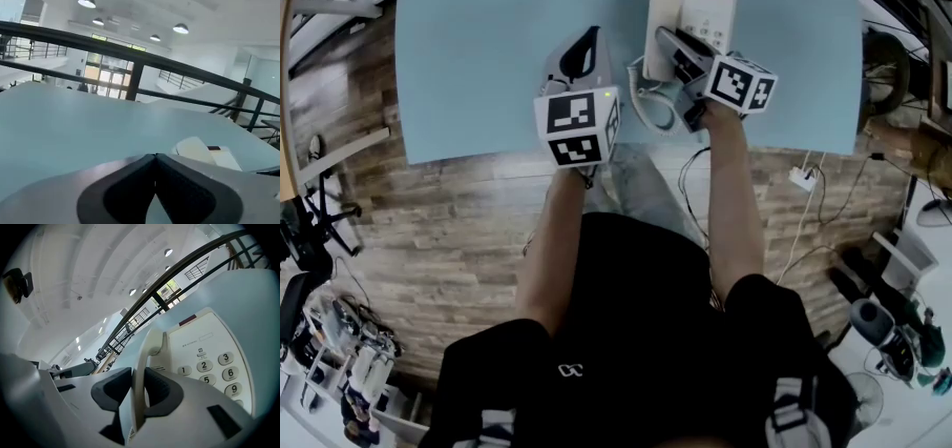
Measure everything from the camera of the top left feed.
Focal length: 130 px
Given pixel (234, 11) and pixel (220, 127), the farther one from the lens is pixel (234, 11).
In camera coordinates, the dark railing near (140, 56) has a depth of 734 millimetres.
The dark railing near (140, 56) and pixel (220, 143) are 612 millimetres apart.
From pixel (220, 127) to pixel (252, 10) it is 4610 millimetres.
Pixel (191, 174) has a depth from the camera of 78 millimetres.
The distance from the camera to pixel (252, 10) is 2501 millimetres.
Of pixel (220, 143) and pixel (276, 123), the one in front from the camera's view is pixel (220, 143).
